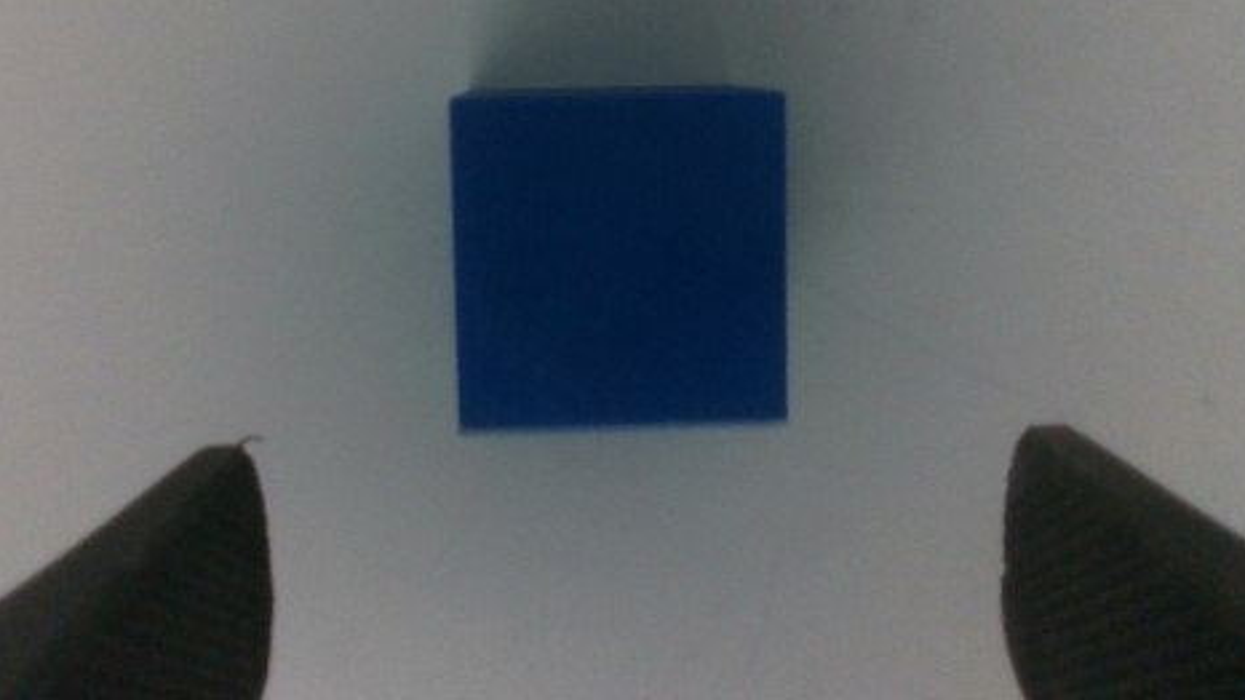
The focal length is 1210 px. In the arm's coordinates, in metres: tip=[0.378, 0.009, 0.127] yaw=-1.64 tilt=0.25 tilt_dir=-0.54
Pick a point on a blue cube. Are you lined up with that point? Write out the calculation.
Blue cube: at (613, 180)
Where the gripper would land: (573, 366)
Error right in the image ~ 0.007 m
Error up in the image ~ 0.029 m
Image right, in the arm's axes = (cos(yaw), sin(yaw)) = (cos(-1.64), sin(-1.64)) = (-0.069, -0.998)
Image up, in the arm's axes = (-sin(yaw), cos(yaw)) = (0.998, -0.069)
Move = error right * image right + error up * image up = 0.007 * (-0.069, -0.998) + 0.029 * (0.998, -0.069) = (0.028, -0.009) m
Target = tip + move = (0.378, 0.009) + (0.028, -0.009) = (0.406, 0.000) m
Length of the move = sqrt(0.028**2 + (-0.009)**2) = 0.029 m
Lined up (within 0.02 m)? 0.029 >= 0.02, so no
